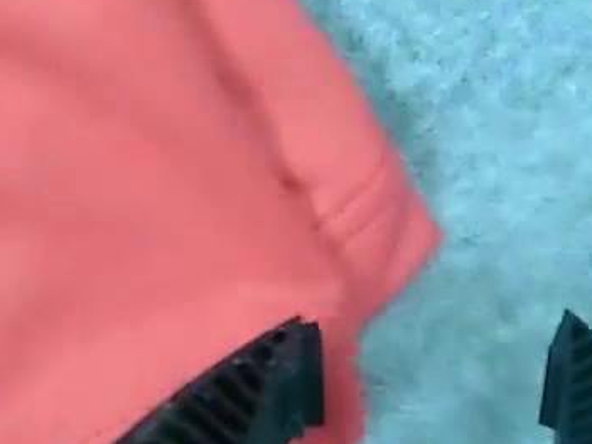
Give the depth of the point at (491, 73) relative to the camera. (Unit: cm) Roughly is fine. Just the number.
14
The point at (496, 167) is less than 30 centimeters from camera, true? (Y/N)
Y
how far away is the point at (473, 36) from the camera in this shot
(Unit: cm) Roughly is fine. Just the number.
14
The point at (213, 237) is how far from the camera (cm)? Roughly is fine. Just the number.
14
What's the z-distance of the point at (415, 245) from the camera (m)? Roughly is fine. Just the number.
0.15
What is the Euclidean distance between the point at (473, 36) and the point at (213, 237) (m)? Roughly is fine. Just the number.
0.06
